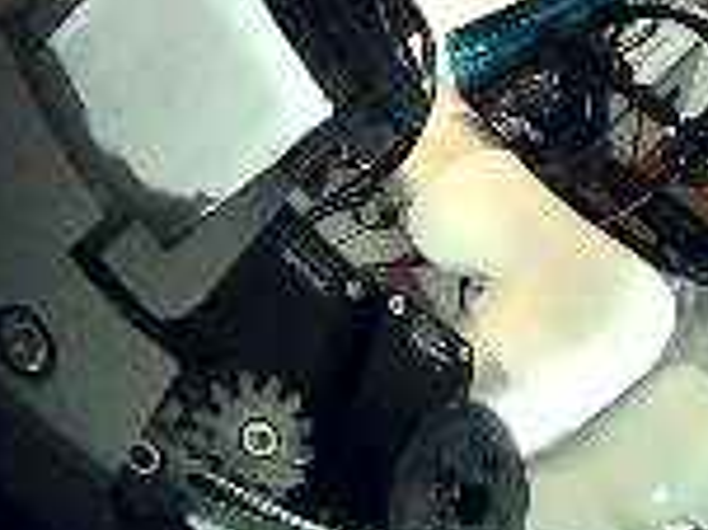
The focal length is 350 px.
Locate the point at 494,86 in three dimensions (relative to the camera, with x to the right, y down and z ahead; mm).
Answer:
(174, -212, 389)

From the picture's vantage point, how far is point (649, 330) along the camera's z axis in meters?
0.147

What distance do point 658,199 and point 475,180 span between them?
61.5 cm

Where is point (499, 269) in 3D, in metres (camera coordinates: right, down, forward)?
(0.076, 0.007, 0.197)

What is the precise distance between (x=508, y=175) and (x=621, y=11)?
0.405 metres

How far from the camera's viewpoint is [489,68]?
0.359m

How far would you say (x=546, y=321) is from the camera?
0.555 feet

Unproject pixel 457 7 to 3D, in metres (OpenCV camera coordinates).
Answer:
(0.079, -0.204, 0.231)

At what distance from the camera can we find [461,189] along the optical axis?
210 mm

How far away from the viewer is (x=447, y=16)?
0.781ft

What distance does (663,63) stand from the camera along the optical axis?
2.607ft

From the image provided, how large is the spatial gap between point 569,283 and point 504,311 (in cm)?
3.6

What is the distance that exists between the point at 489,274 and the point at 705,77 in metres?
1.558

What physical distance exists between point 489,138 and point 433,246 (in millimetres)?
85

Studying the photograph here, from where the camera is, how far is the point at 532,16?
304 millimetres

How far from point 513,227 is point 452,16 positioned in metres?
0.190

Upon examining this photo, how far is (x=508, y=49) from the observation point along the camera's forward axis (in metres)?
0.339

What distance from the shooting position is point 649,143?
114.0 cm
